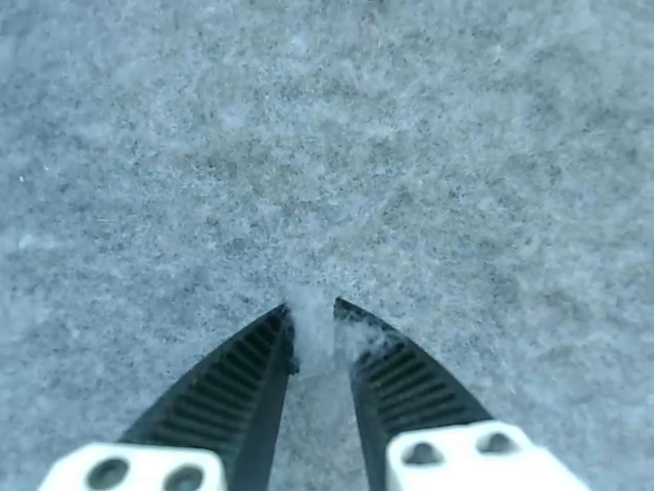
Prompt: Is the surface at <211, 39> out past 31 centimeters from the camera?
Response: no

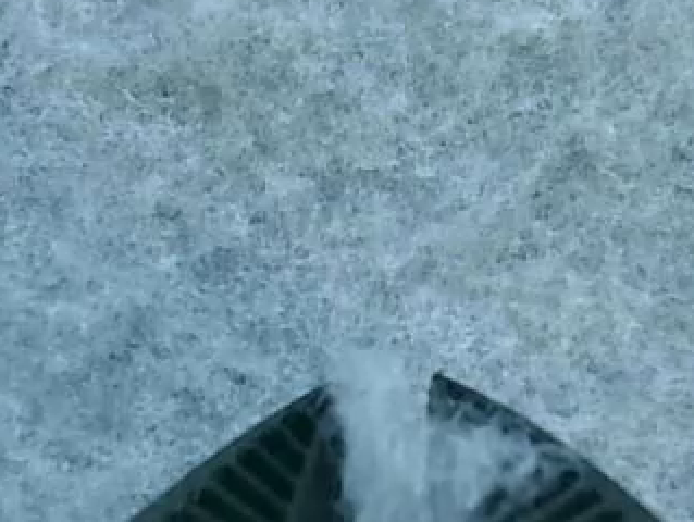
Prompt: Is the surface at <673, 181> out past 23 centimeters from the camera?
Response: no

